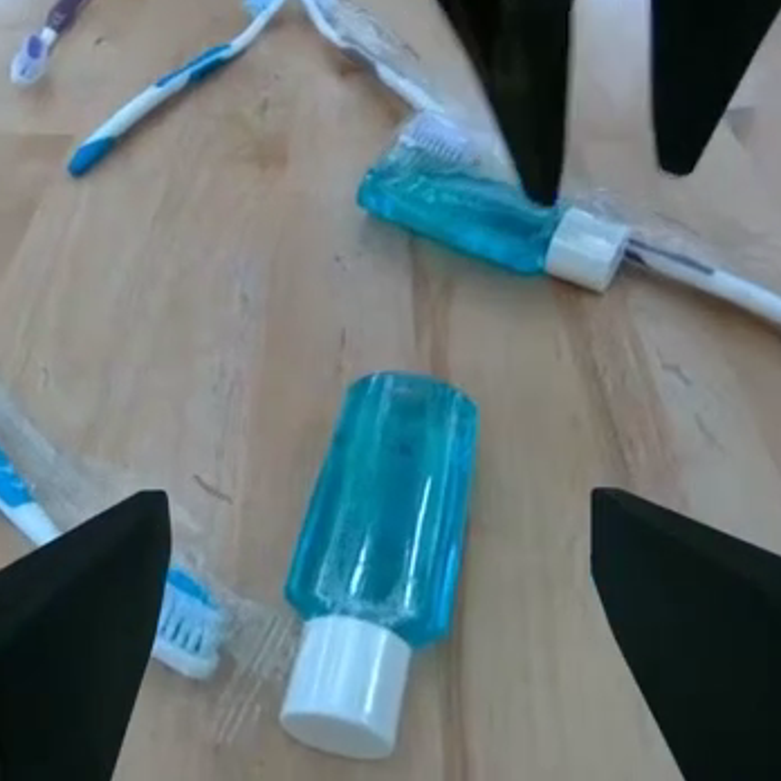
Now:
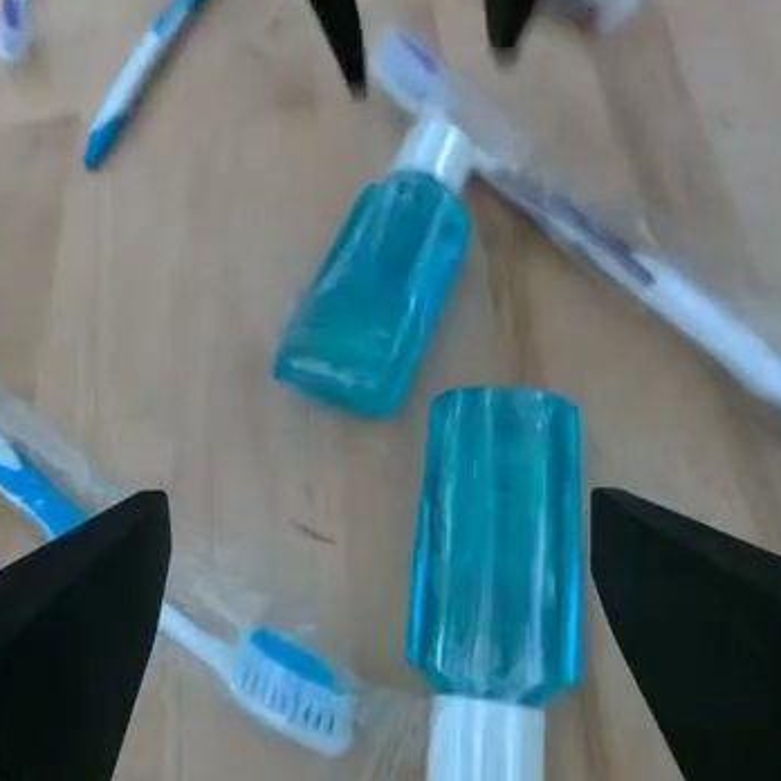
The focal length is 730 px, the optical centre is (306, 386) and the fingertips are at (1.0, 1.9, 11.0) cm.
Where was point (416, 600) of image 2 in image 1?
[306, 534]
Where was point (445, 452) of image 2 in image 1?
[353, 419]
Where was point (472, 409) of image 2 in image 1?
[381, 388]
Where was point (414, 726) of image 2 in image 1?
[281, 648]
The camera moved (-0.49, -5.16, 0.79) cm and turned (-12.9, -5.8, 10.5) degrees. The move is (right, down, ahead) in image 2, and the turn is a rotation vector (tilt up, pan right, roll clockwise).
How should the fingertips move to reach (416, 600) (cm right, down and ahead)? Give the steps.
Same point in image 1: (306, 534)
Lens distortion: small
Corrected for the turn = (306, 534) rotated by (12.9, 5.8, -10.5) degrees = (391, 360)
Shift in y = 360 - 600 = -240 px
Pixels from centre = 360 - 386 = -26 px
Depth = (focal length · move down - pixels from centre · move ahead) / shift = (730 · (-5.16) - (-26) · 0.79) / (-240) = (-3766.8 - (-20.54)) / (-240) = -3746.26 / (-240) = 15.6 cm
Right of the camera = (x - centre x) · depth / focal length = (416 - 306) · 15.6 / 730 = 2.4 cm
Down from the camera = (y - centre y) · depth / focal length = (600 - 386) · 15.6 / 730 = 4.6 cm
From the fingertips = (right, down, depth) - fingertips = (2.4, 4.6, 15.6) - (1.0, 1.9, 11.0) = (1.4, 2.7, 4.6) cm
Is that point where the fingertips would close? no
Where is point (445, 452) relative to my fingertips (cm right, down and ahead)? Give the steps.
Same point in image 1: (353, 419)
Lens distortion: small
Corrected for the turn = (353, 419) rotated by (12.9, 5.8, -10.5) degrees = (419, 237)
Shift in y = 237 - 452 = -215 px
Pixels from centre = 237 - 386 = -149 px
Depth = (focal length · move down - pixels from centre · move ahead) / shift = (730 · (-5.16) - (-149) · 0.79) / (-215) = (-3766.8 - (-117.71)) / (-215) = -3649.09 / (-215) = 17.0 cm
Right of the camera = (x - centre x) · depth / focal length = (445 - 306) · 17.0 / 730 = 3.2 cm
Down from the camera = (y - centre y) · depth / focal length = (452 - 386) · 17.0 / 730 = 1.5 cm
From the fingertips = (right, down, depth) - fingertips = (3.2, 1.5, 17.0) - (1.0, 1.9, 11.0) = (2.2, -0.4, 6.0) cm
Is that point where the fingertips would close? no
